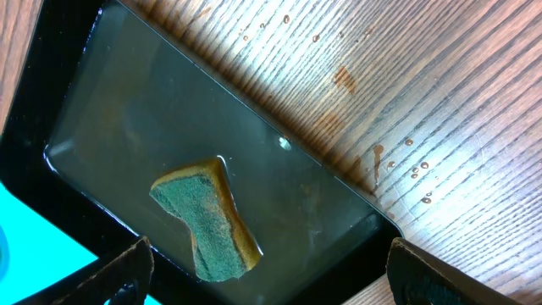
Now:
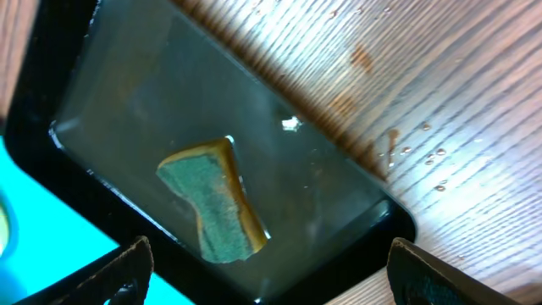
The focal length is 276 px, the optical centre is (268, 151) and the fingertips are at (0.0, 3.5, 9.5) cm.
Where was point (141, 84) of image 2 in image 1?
[133, 107]
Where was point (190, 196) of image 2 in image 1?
[183, 215]
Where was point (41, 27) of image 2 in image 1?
[34, 55]
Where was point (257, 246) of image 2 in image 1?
[250, 263]
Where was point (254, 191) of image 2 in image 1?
[246, 209]
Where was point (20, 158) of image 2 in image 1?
[13, 183]
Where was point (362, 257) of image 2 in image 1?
[354, 271]
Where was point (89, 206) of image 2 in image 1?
[82, 229]
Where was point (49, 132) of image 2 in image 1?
[43, 155]
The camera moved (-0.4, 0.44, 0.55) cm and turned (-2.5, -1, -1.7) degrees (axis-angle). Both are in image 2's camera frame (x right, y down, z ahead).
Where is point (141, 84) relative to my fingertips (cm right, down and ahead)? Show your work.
Match in image 1: (133, 107)
Lens distortion: small
Without the rotation = (133, 107) rotated by (2.5, 1, 1.7) degrees = (139, 91)
Parallax in y = 91 − 84 = 7 px, too small to triangulate
Estimated depth ≈ 21.0 cm
Right of the camera = (x − centre x) × depth / focal length = (141 − 268) × 21.0 / 276 = -9.7 cm
Down from the camera = (y − centre y) × depth / focal length = (84 − 151) × 21.0 / 276 = -5.1 cm
Offset = (right, down, depth) − fingertips = (-9.7, -5.1, 21.0) − (0.0, 3.5, 9.5) = (-9.7, -8.6, 11.5) cm
Between the fingers? no
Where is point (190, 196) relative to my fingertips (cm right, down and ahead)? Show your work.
Match in image 1: (183, 215)
Lens distortion: small
Without the rotation = (183, 215) rotated by (2.5, 1, 1.7) degrees = (187, 200)
Parallax in y = 200 − 196 = 4 px, too small to triangulate
Estimated depth ≈ 20.9 cm
Right of the camera = (x − centre x) × depth / focal length = (190 − 268) × 20.9 / 276 = -5.9 cm
Down from the camera = (y − centre y) × depth / focal length = (196 − 151) × 20.9 / 276 = 3.4 cm
Offset = (right, down, depth) − fingertips = (-5.9, 3.4, 20.9) − (0.0, 3.5, 9.5) = (-5.9, -0.1, 11.4) cm
Between the fingers? no
